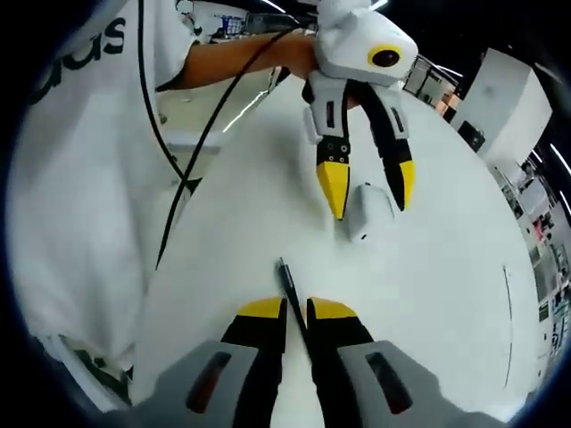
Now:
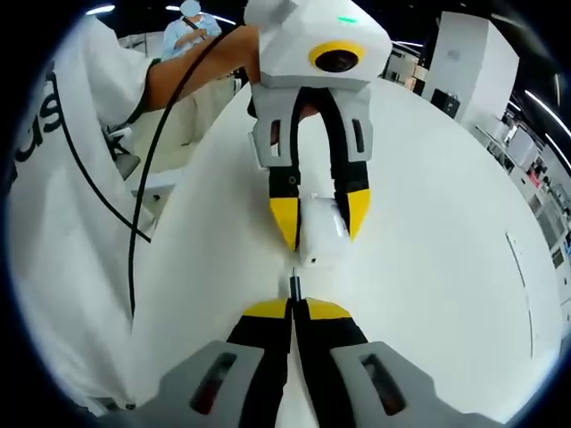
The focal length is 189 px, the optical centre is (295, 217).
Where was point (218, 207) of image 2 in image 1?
[264, 174]
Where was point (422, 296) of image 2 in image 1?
[427, 291]
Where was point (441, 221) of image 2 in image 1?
[449, 234]
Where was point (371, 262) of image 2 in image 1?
[391, 251]
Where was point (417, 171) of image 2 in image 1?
[435, 188]
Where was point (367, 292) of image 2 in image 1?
[386, 274]
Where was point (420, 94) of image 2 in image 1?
[449, 121]
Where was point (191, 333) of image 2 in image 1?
[221, 287]
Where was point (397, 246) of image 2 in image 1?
[412, 244]
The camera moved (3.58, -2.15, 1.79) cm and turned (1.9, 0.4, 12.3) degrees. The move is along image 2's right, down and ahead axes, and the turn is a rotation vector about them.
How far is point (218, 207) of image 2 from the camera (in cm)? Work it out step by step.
Match in image 1: (264, 174)
Lens distortion: too large to triangulate
Estimated depth ≈ 18.3 cm
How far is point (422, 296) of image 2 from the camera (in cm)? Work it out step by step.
Match in image 1: (427, 291)
Lens distortion: too large to triangulate
Estimated depth ≈ 13.6 cm
